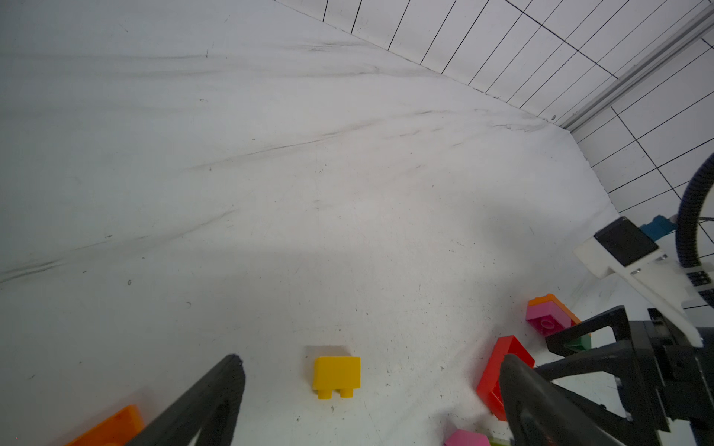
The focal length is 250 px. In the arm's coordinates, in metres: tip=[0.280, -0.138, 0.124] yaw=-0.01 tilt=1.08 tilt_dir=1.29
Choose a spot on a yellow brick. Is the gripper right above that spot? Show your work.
Yellow brick: pixel (337, 374)
Going straight down, the gripper lands at: (302, 376)
Offset right in the image ≈ 0.020 m
Offset up in the image ≈ 0.001 m
Image right, in the arm's axes = (cos(yaw), sin(yaw)) = (cos(-0.01), sin(-0.01)) = (1.000, -0.010)
Image up, in the arm's axes = (-sin(yaw), cos(yaw)) = (0.010, 1.000)
Move = offset right · image right + offset up · image up = 0.020 · (1.000, -0.010) + 0.001 · (0.010, 1.000) = (0.020, 0.001) m
New position = tip + move = (0.280, -0.138) + (0.020, 0.001) = (0.300, -0.137) m
Length of the move = √(0.020² + 0.001²) = 0.02002 m
Lined up (within 0.02 m)? 0.02002 ≥ 0.02, so no
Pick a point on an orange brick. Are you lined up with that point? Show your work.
Orange brick: pixel (112, 426)
Going straight down, the gripper lands at: (302, 376)
Offset right in the image ≈ -0.095 m
Offset up in the image ≈ -0.022 m
Image right, in the arm's axes = (cos(yaw), sin(yaw)) = (cos(-0.01), sin(-0.01)) = (1.000, -0.010)
Image up, in the arm's axes = (-sin(yaw), cos(yaw)) = (0.010, 1.000)
Move = offset right · image right + offset up · image up = -0.095 · (1.000, -0.010) + (-0.022) · (0.010, 1.000) = (-0.095, -0.021) m
New position = tip + move = (0.280, -0.138) + (-0.095, -0.021) = (0.185, -0.159) m
Length of the move = √((-0.095)² + (-0.021)²) = 0.097 m
Lined up (within 0.02 m)? 0.097 ≥ 0.02, so no
